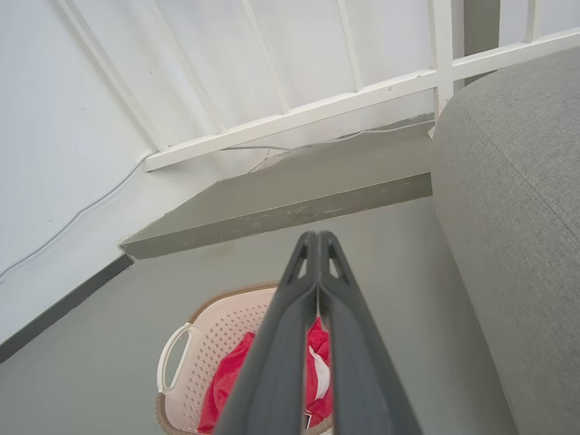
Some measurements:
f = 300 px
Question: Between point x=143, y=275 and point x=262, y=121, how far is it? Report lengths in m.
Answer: Around 0.568 metres.

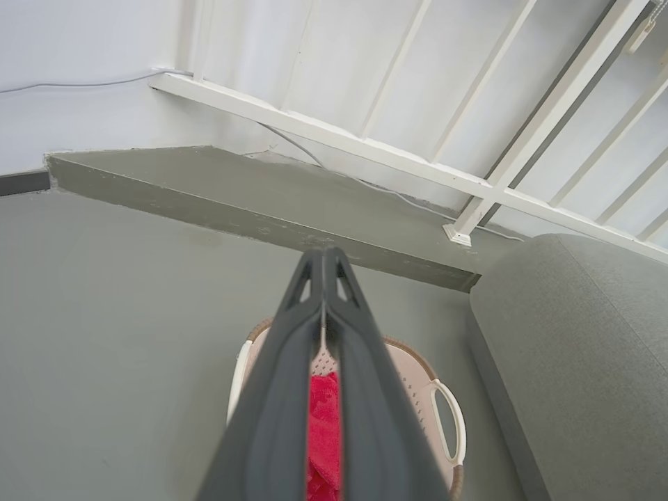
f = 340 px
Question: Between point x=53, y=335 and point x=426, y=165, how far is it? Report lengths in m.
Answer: Around 0.798 metres.

